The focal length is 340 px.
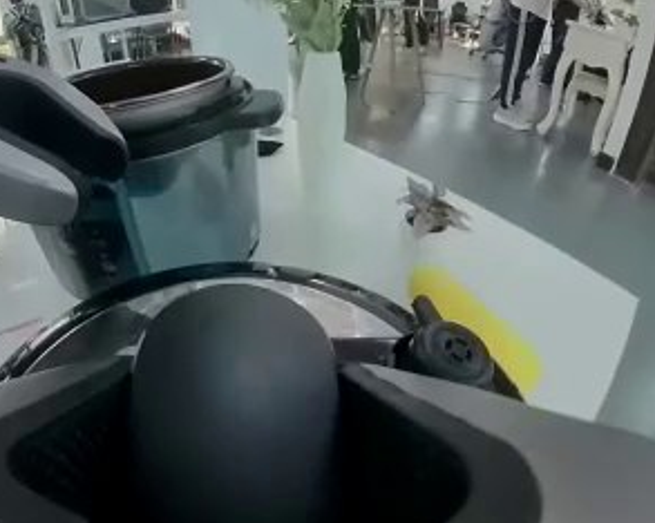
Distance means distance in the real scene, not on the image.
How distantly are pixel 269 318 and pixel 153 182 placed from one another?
0.565 feet

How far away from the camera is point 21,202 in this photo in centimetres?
9.2

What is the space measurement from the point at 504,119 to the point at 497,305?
2451 millimetres

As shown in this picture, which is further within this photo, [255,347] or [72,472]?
[255,347]

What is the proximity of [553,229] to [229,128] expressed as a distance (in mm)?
1677

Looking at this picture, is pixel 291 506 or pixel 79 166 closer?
pixel 291 506

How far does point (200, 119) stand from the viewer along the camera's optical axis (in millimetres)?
225

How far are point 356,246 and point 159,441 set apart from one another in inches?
14.63

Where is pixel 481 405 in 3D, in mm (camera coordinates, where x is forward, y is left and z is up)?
(85, -39, -36)

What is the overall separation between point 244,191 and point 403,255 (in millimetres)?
219

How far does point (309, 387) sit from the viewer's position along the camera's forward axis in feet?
0.346

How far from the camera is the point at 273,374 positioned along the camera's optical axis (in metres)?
0.102

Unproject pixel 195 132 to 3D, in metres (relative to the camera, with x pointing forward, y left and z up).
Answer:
(0.224, 0.095, 0.094)

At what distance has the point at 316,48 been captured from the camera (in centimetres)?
39.9

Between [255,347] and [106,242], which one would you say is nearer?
[255,347]

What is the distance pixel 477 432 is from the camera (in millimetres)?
75

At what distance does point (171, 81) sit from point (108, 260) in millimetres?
232

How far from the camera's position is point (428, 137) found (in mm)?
2230

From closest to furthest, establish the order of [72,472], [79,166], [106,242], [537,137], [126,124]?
[72,472] → [79,166] → [126,124] → [106,242] → [537,137]

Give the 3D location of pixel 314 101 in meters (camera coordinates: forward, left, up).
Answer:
(0.442, 0.012, 0.221)

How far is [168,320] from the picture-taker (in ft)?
0.334

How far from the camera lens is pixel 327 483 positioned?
9.5 centimetres

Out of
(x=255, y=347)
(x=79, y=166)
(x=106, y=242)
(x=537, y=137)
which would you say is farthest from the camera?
(x=537, y=137)
